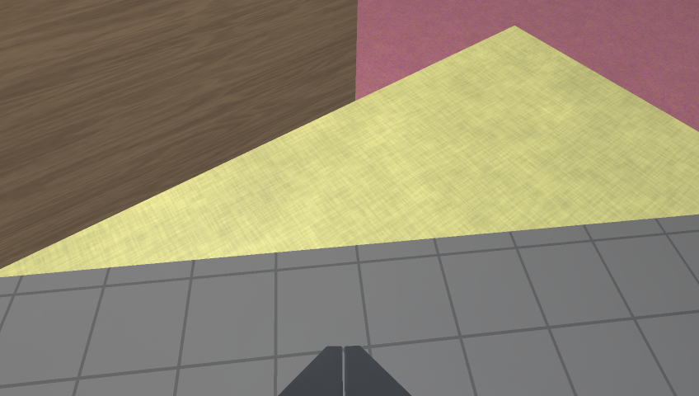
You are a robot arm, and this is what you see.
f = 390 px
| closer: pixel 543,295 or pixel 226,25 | pixel 543,295 |
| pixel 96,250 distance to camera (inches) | 9.0 |
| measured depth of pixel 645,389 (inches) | 7.4 |
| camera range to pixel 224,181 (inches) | 10.2 |
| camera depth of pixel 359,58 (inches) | 67.0 |
